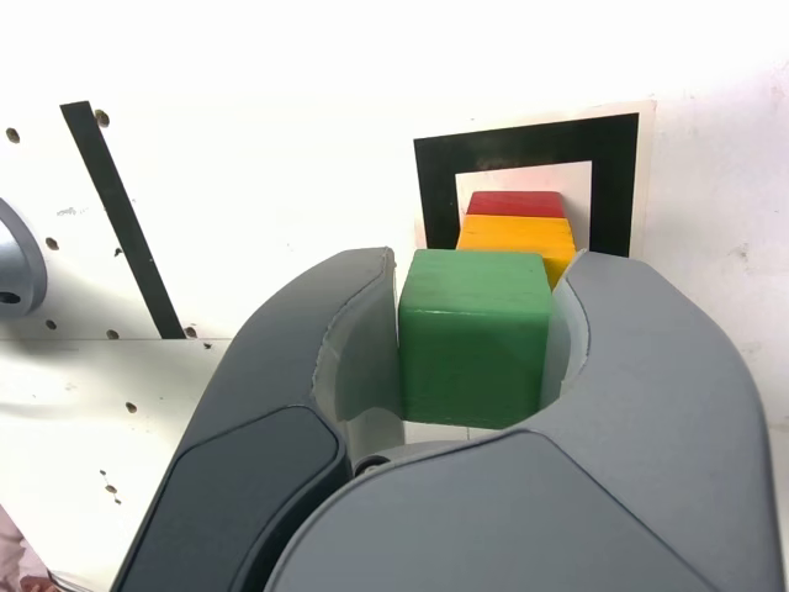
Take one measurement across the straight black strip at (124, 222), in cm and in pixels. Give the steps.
Real span ≈ 14.9 cm
Opposite edges: (74, 104), (174, 339)
Span in pixels = √((174 − 74)² + (339 − 104)²) = 255 px
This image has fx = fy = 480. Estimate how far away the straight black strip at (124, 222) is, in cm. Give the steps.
Depth = focal length × real span ÷ span in pixels = 480 × 14.9 ÷ 255 = 28.0 cm
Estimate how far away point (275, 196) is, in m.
0.26
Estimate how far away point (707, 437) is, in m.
0.06
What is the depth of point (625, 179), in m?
0.21
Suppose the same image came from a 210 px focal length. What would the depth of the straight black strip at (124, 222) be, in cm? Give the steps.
Depth = focal length × real span ÷ span in pixels = 210 × 14.9 ÷ 255 = 12.3 cm
